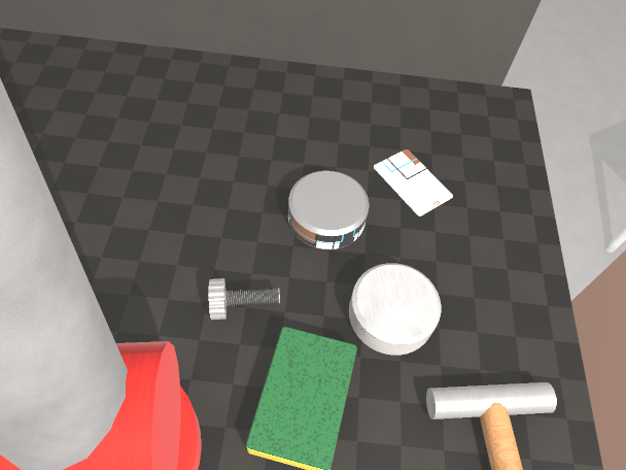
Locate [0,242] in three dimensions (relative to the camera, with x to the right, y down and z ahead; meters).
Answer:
(-0.111, 0.003, 0.192)

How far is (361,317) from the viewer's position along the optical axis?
49.4cm

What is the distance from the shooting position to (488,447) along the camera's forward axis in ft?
1.498

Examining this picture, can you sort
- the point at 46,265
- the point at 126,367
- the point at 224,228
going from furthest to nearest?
the point at 224,228 > the point at 126,367 > the point at 46,265

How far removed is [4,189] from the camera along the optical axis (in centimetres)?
18.8

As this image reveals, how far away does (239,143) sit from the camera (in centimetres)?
64.4

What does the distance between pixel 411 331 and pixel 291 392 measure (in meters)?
0.121

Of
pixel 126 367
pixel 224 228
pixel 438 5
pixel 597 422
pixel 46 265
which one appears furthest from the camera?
pixel 597 422

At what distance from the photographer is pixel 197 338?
0.509 m

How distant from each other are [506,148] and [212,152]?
1.182 feet

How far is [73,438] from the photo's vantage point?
0.295 m

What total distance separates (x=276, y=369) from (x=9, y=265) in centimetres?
30.0

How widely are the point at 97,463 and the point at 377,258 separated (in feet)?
1.107

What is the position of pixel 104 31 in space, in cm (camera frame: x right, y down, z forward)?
(-33.6, -32.8, 87.4)

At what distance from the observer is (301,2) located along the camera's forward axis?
0.799m

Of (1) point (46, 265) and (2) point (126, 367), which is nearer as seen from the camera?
(1) point (46, 265)

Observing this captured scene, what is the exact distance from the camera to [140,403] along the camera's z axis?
0.328 metres

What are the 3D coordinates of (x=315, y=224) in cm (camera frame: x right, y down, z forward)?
(0.3, -1.1, 54.6)

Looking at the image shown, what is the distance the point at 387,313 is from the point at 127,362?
24.1 centimetres

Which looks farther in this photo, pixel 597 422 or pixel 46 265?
pixel 597 422

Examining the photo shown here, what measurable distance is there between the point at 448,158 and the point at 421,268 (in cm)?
16.4

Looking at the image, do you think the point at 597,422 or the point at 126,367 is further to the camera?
the point at 597,422

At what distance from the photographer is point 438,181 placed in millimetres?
631
